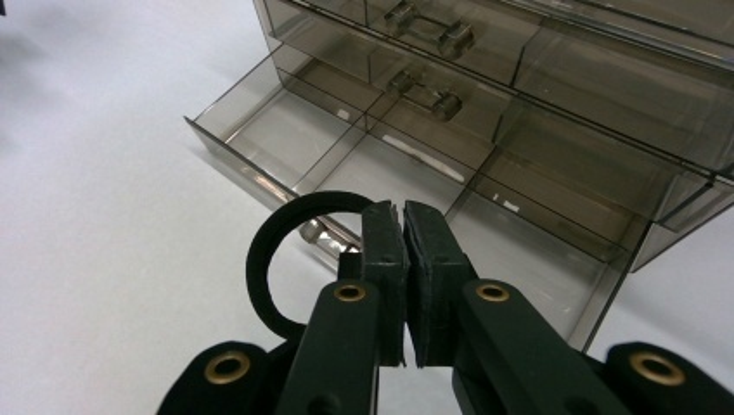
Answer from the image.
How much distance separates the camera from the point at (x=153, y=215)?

21.5 centimetres.

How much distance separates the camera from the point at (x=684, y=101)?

11.0 centimetres.

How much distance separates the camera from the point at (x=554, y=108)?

14.0 centimetres.

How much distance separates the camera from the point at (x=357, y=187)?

21.2 centimetres.

